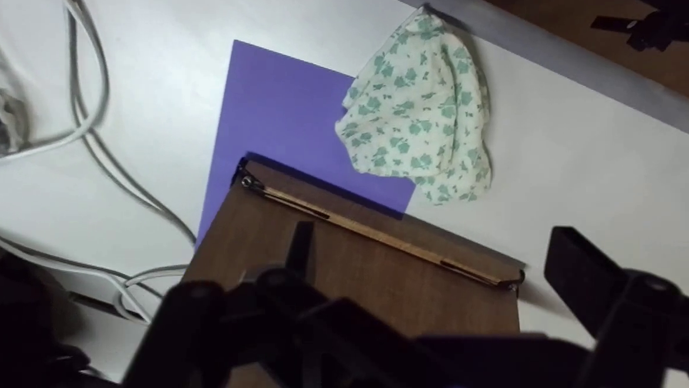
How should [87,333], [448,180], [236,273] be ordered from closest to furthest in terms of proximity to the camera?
[236,273]
[448,180]
[87,333]

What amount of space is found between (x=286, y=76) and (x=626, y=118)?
15.93 inches

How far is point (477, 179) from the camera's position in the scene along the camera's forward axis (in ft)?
1.696

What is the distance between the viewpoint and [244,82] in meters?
0.512

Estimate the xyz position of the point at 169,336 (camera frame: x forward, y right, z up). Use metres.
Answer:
(0.093, -0.037, -0.030)

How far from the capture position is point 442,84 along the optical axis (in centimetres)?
45.0

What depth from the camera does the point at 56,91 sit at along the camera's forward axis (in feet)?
1.740

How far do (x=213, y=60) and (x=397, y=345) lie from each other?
485 millimetres

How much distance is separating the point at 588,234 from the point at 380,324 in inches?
22.88

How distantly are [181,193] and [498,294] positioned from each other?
17.48 inches

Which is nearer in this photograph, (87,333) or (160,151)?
(160,151)

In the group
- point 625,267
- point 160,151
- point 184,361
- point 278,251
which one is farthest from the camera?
point 625,267

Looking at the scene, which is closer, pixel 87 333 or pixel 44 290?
pixel 44 290

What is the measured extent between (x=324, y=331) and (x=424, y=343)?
0.021 metres

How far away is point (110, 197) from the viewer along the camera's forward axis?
0.594m

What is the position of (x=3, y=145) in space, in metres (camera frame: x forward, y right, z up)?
(0.539, -0.419, 0.059)

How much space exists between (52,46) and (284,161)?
0.970 ft

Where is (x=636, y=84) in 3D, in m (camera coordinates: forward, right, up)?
(0.490, 0.337, 0.126)

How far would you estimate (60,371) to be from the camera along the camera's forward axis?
749mm

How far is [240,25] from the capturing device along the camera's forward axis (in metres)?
0.483

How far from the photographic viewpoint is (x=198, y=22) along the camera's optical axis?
48.4 centimetres

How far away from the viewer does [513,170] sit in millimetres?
541

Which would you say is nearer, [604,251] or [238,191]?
[238,191]
